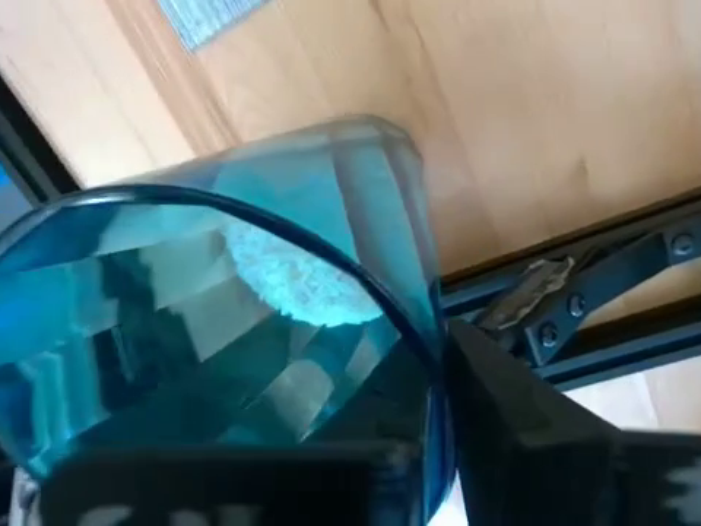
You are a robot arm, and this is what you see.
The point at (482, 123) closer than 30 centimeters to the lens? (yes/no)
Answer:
Yes
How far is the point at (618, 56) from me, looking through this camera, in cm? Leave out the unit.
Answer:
18.6
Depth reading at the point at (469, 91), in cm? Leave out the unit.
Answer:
20.5
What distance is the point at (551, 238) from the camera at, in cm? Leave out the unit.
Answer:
22.4
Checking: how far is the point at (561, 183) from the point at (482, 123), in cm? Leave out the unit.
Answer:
4.6
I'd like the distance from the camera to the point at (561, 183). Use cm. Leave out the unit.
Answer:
21.3
